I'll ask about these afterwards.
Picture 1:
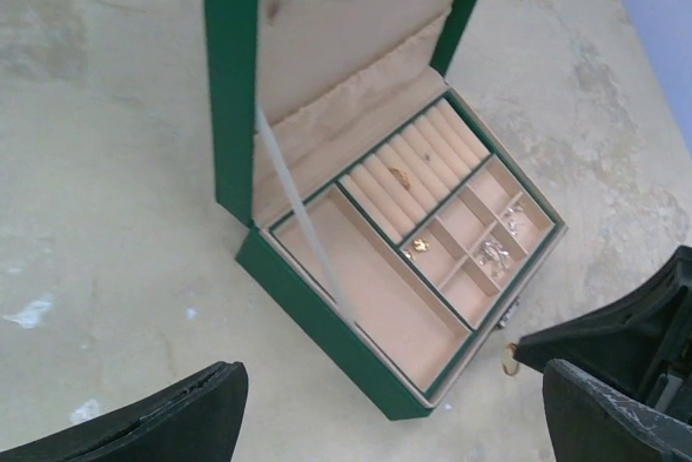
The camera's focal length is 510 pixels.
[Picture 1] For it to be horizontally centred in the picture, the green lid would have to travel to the right.
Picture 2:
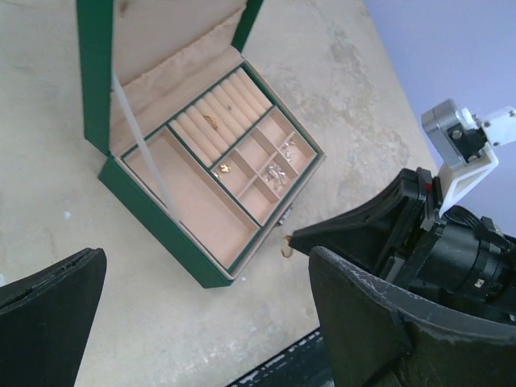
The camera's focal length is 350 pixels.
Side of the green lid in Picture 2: left.
